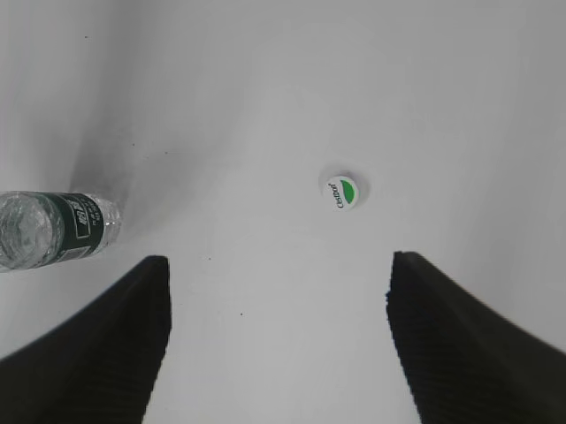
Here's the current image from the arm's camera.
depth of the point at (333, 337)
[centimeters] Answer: 38.7 centimeters
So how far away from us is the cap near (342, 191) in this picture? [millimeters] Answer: 379 millimeters
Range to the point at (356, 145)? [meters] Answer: 0.383 meters
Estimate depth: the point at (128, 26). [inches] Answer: 16.3 inches
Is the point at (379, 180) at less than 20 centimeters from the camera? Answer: no
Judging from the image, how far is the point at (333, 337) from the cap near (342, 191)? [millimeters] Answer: 131 millimeters
